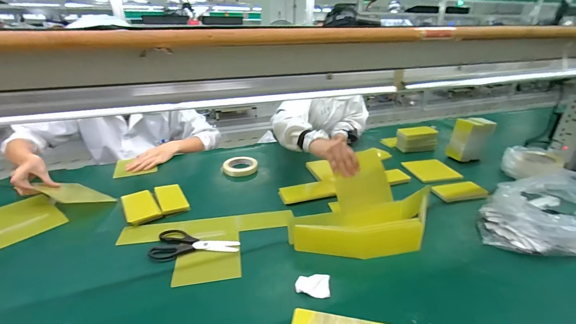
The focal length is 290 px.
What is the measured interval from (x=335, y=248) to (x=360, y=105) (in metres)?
0.79

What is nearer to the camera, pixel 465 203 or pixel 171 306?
pixel 171 306

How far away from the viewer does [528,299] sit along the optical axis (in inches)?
19.72

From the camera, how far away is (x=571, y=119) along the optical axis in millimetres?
888

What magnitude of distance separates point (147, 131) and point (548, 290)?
1254mm

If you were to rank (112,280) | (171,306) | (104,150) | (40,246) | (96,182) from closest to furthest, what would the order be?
(171,306) → (112,280) → (40,246) → (96,182) → (104,150)

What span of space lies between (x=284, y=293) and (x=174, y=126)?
2.980 ft

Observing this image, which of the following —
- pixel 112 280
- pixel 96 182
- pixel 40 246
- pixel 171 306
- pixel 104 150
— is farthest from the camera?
pixel 104 150

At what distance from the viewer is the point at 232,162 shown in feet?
3.22

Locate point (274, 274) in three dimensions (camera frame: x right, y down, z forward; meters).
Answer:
(-0.028, 0.227, 0.578)

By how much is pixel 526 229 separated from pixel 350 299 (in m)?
0.42

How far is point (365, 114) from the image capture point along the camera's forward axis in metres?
1.28

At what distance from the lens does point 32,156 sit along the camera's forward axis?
78.9 centimetres

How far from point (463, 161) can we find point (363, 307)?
762 millimetres

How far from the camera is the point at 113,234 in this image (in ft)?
2.25

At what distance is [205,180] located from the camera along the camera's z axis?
3.647ft

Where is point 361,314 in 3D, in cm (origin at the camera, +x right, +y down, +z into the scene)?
(12.7, 26.5, 49.8)

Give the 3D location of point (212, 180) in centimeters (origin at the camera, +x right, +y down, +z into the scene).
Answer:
(-29.1, 7.2, 110.6)

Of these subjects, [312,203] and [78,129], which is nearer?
[312,203]

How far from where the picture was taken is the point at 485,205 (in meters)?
0.76

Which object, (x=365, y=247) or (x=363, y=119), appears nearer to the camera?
(x=365, y=247)

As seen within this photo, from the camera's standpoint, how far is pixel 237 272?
1.904 ft

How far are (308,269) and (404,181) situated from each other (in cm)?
49.2
